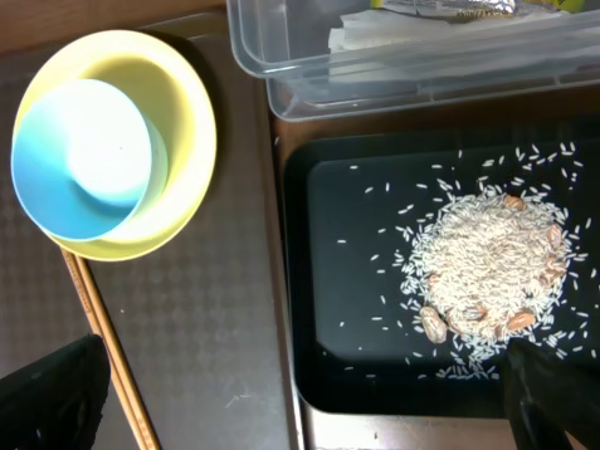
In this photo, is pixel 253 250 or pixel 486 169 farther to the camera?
pixel 253 250

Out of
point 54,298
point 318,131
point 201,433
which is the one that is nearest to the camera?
point 318,131

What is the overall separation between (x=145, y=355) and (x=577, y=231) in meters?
0.345

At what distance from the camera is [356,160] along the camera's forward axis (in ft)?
1.006

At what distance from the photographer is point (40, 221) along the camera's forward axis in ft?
1.010

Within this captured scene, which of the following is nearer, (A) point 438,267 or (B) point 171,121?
(A) point 438,267

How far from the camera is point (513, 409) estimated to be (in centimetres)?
9.0

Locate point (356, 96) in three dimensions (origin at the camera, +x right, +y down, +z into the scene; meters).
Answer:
(0.042, -0.096, 0.302)

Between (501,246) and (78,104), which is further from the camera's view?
(78,104)

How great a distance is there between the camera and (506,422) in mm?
294

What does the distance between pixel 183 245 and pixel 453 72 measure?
0.240 metres

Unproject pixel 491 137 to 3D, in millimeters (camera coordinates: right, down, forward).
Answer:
(134, -61, 284)

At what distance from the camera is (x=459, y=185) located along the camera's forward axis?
293 millimetres

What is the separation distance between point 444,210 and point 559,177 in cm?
7.9

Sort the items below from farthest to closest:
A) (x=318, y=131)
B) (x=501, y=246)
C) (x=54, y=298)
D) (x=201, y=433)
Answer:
(x=54, y=298), (x=201, y=433), (x=318, y=131), (x=501, y=246)

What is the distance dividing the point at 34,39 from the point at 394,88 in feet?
1.068

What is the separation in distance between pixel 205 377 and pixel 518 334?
0.792 ft

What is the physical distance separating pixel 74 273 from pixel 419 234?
291 mm

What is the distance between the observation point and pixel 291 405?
0.319 m

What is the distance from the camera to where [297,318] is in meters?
0.302

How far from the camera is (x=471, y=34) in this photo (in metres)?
0.223

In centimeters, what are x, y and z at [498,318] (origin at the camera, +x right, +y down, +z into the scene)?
(14.1, 6.6, 28.8)

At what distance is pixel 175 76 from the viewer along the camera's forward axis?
326mm
